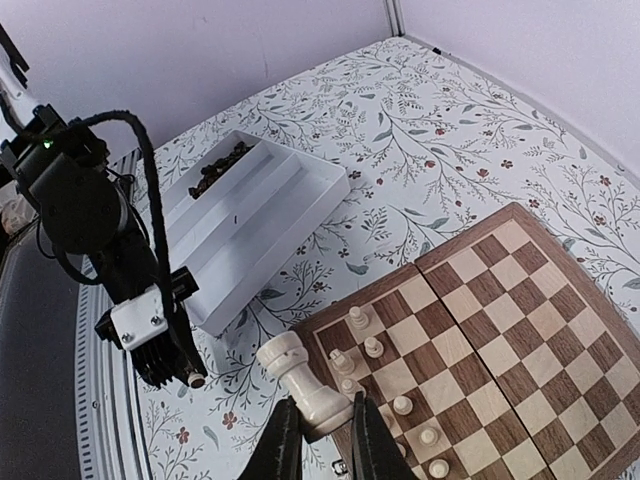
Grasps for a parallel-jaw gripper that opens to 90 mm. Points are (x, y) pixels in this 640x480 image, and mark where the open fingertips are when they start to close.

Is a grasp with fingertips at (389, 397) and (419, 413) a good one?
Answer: Yes

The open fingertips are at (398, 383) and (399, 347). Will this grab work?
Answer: No

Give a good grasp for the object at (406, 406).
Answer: [[403, 386], [403, 424]]

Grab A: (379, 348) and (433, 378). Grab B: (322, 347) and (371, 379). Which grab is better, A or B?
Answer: B

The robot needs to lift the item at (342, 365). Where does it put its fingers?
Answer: [[337, 341], [352, 390]]

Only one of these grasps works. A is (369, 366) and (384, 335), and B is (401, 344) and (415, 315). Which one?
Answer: A

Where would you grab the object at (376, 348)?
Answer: [[367, 364], [382, 336]]

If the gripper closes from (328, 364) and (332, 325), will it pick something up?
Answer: No

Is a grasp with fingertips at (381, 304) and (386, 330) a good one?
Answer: No

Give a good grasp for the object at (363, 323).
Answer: [[359, 339], [361, 302]]

